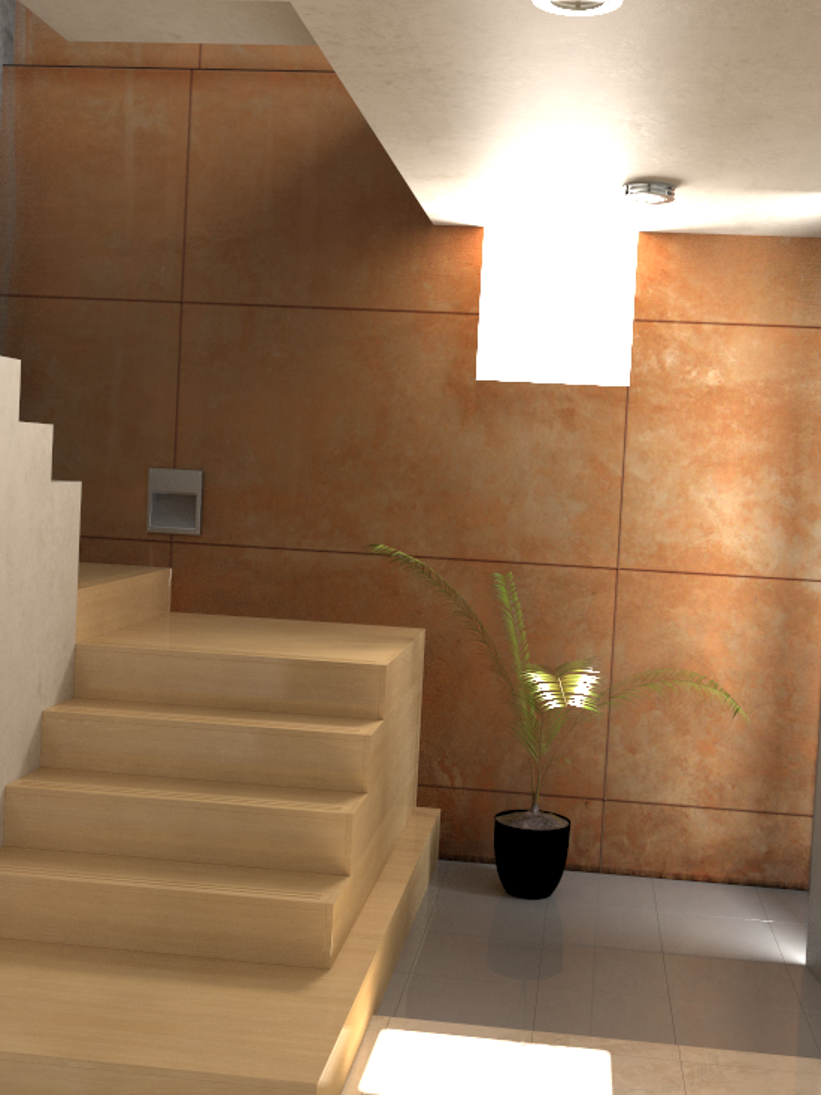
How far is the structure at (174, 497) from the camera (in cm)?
540.8
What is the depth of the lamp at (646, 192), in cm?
433.8
